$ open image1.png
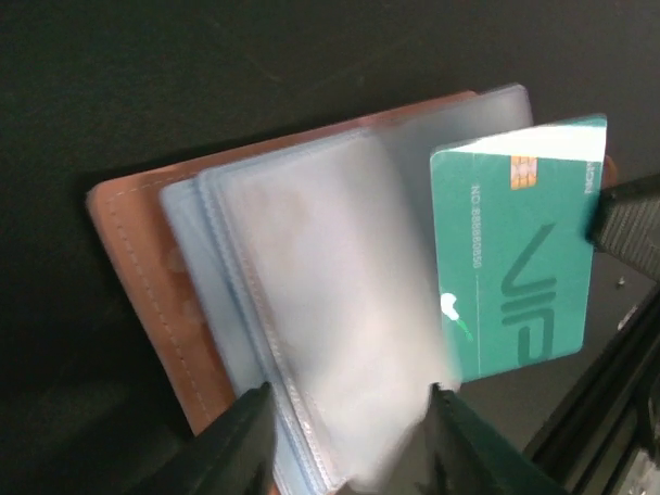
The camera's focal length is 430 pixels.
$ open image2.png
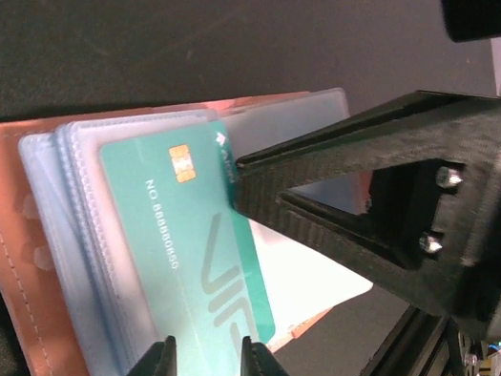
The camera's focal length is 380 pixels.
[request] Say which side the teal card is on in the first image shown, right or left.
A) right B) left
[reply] A
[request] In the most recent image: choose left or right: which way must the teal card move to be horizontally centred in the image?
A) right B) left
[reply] A
